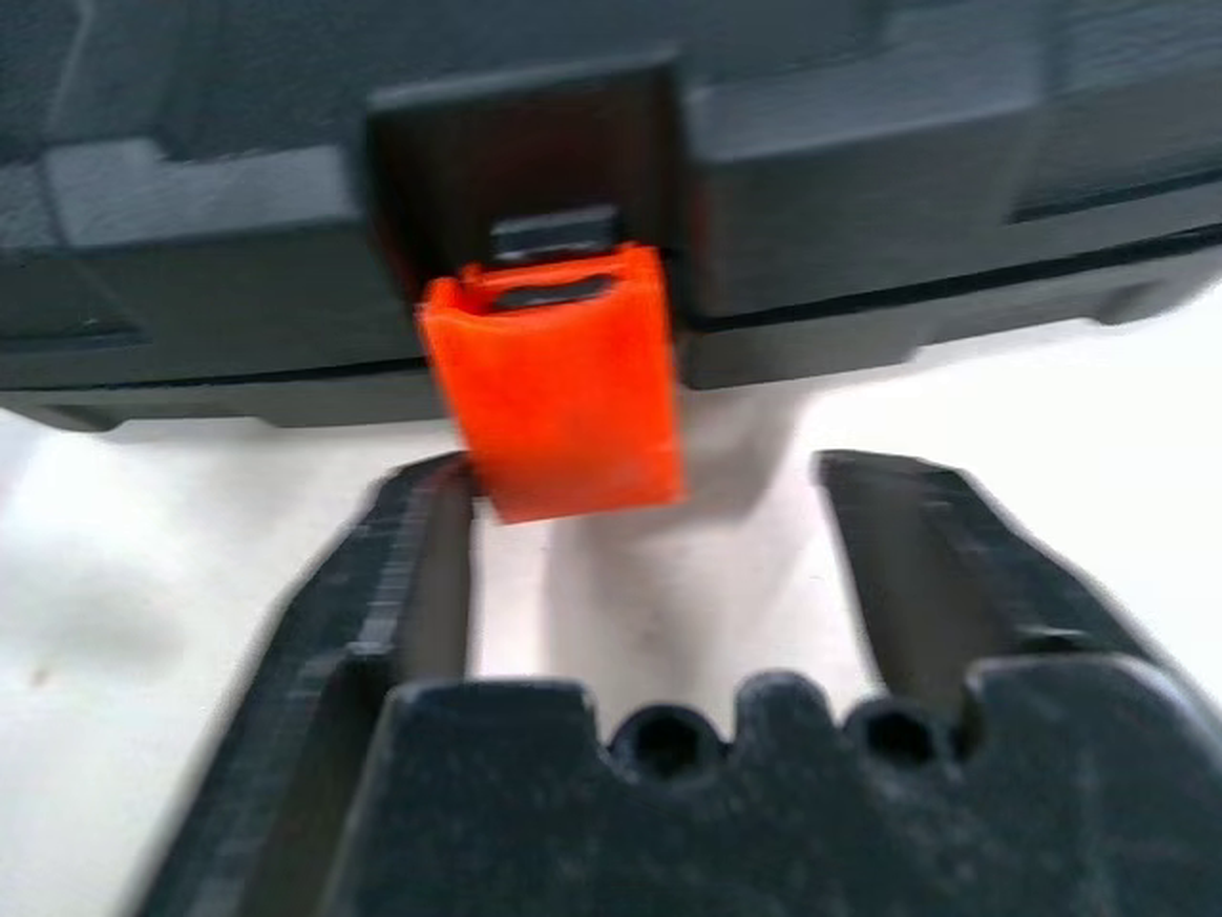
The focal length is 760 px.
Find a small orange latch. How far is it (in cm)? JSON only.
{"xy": [548, 354], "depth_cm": 8.6}
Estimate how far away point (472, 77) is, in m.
0.08
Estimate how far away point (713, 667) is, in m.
0.12
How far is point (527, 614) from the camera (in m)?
0.13
